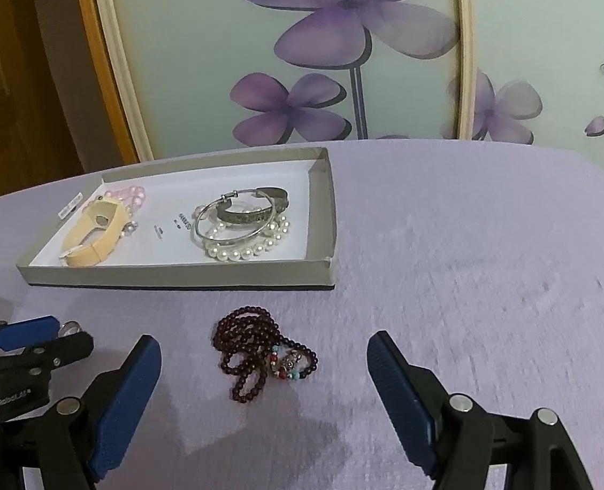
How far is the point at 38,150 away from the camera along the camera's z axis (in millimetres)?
1271

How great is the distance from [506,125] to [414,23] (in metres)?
0.39

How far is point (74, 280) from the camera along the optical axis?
0.23 meters

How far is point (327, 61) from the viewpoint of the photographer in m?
0.65

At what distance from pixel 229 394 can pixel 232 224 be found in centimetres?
16.2

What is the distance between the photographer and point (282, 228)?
26.5 cm

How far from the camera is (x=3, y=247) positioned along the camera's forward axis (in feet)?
1.01

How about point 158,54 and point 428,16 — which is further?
point 158,54

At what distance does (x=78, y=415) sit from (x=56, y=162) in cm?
197.1

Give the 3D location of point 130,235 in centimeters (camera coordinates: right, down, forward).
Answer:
(-16.6, -1.0, 29.2)

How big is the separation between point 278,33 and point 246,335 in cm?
66.7

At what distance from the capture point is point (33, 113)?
120.1cm

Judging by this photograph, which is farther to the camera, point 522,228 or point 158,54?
point 158,54

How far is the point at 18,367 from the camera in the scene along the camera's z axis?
10.6cm

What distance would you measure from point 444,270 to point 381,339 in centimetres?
14.3

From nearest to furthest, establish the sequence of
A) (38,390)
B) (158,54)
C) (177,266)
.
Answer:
1. (38,390)
2. (177,266)
3. (158,54)

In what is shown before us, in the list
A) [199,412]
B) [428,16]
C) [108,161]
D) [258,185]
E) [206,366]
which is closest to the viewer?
[199,412]

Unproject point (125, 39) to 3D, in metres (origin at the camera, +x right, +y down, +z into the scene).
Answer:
(-0.403, -0.499, 0.590)

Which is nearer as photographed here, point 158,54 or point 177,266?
point 177,266

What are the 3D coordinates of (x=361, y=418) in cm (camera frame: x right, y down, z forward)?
(3.2, 8.6, 14.7)

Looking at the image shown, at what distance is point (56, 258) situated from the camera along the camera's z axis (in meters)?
0.27

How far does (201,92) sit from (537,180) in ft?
2.29

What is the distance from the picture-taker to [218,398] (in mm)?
160
